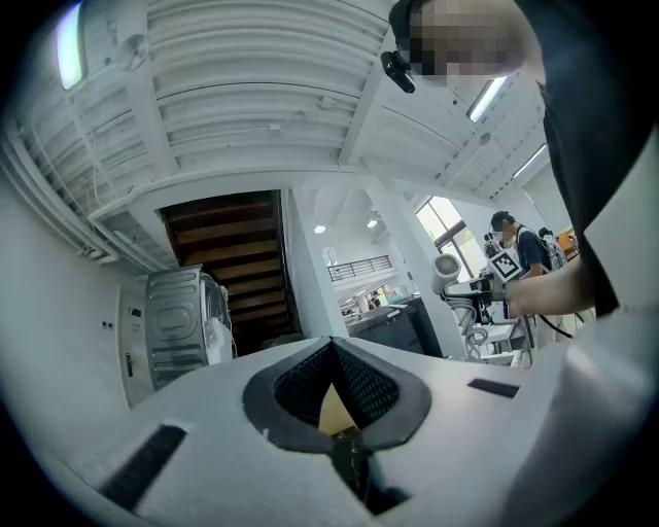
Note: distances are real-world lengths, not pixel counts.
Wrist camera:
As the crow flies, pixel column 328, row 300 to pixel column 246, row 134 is one hundred fifty-one centimetres.
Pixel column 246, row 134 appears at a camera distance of one hundred one centimetres.
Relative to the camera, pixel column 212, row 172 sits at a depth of ninety-nine centimetres.
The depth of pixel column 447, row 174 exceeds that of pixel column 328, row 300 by one hundred seven centimetres.
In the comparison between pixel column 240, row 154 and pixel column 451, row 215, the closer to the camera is pixel column 240, row 154.
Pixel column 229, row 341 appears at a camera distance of one hundred one centimetres.
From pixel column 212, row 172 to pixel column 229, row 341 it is one hundred thirty-six centimetres.
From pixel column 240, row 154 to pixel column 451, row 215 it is six hundred forty-two centimetres.
